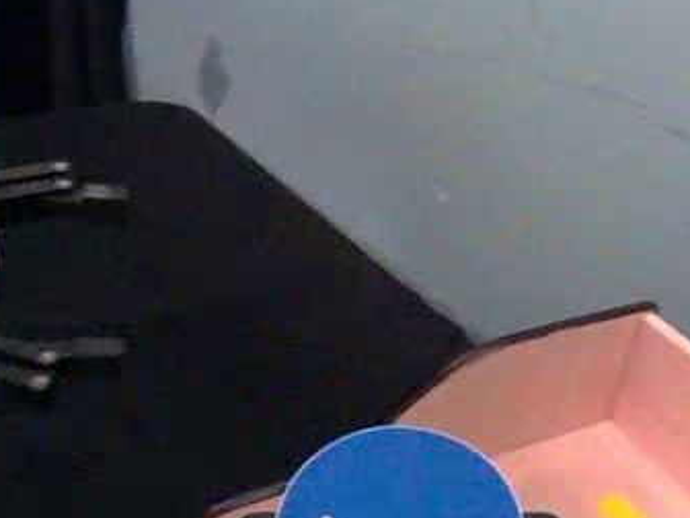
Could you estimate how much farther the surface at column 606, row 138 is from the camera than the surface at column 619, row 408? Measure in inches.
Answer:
about 2.8 inches
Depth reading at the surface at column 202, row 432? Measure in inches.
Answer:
about 16.9 inches
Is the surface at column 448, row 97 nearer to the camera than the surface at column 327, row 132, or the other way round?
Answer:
the surface at column 448, row 97
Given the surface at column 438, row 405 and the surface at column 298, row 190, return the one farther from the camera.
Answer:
the surface at column 298, row 190
